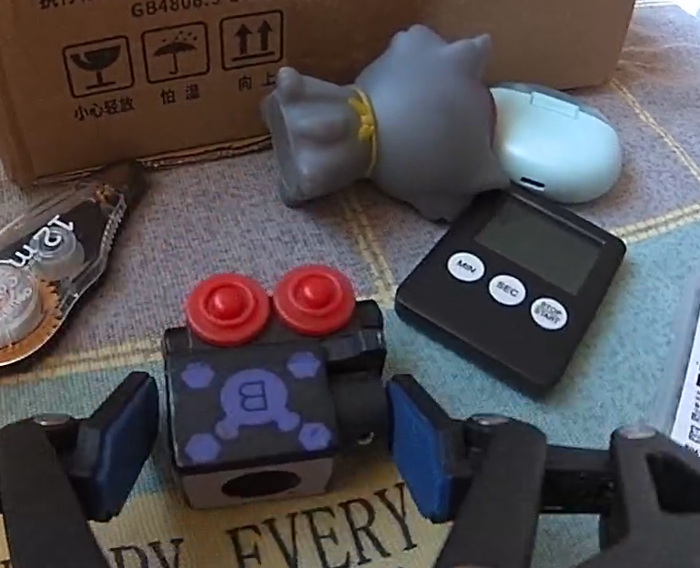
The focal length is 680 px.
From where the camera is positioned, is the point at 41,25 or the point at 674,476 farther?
the point at 41,25

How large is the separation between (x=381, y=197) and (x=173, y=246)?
0.228ft

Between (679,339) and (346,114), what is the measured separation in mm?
123

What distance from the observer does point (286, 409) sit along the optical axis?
5.40 inches

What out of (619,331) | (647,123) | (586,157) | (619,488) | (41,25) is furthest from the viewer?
(647,123)

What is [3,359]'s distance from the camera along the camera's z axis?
0.162 m

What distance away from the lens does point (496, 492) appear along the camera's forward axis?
0.083m

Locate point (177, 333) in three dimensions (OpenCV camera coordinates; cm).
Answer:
(-3.8, 1.1, 14.8)

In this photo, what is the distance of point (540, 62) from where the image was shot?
248 millimetres

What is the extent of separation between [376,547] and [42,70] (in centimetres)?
15.8

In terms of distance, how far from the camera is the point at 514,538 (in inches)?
2.79

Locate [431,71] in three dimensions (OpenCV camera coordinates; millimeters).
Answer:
(25, -63, 194)

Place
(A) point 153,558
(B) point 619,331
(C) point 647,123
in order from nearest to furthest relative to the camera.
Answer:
1. (A) point 153,558
2. (B) point 619,331
3. (C) point 647,123

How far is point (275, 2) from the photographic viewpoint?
0.189 m

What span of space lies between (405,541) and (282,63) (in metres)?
0.146

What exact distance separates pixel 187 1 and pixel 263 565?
152 millimetres

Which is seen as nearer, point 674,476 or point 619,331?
point 674,476

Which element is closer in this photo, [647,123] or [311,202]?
[311,202]

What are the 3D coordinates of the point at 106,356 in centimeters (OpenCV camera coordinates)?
(-6.5, 2.0, 17.5)

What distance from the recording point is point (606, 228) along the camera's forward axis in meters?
0.223

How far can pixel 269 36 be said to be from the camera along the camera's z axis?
19.9 centimetres

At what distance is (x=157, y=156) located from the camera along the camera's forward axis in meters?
0.217

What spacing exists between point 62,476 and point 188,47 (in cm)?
14.6
